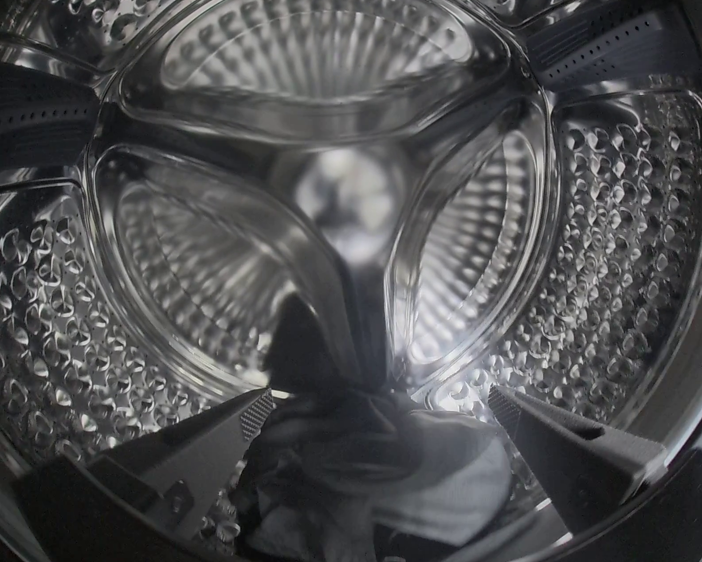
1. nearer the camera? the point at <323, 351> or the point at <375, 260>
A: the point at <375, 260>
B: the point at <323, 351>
A
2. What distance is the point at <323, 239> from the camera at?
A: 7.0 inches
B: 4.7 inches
A
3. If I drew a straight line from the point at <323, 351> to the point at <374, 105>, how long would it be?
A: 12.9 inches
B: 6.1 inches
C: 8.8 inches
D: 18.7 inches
C
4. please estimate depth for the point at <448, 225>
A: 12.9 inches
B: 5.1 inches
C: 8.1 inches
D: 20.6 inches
C
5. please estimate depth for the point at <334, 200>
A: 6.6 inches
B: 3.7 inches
A
